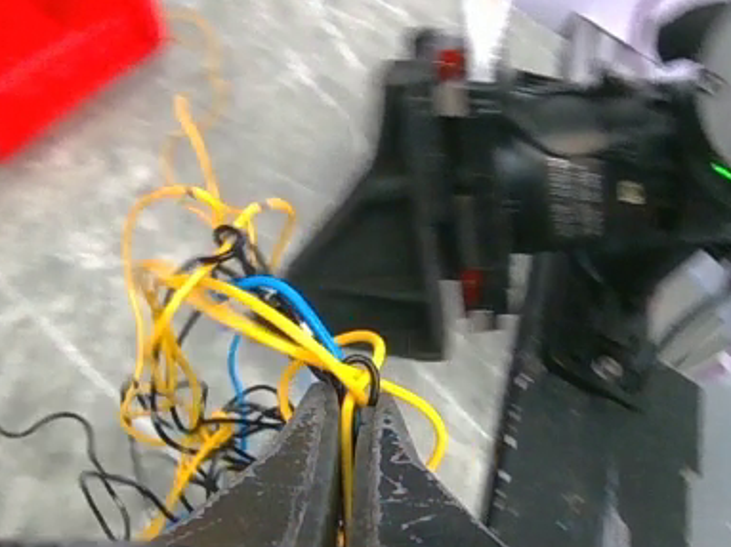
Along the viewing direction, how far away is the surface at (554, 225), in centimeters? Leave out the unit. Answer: 27.5
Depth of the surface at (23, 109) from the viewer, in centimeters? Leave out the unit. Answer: 34.7
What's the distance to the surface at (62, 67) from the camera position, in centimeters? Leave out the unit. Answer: 36.5
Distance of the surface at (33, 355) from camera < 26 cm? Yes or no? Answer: No.
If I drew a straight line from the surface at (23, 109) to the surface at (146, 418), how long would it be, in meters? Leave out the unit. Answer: 0.138
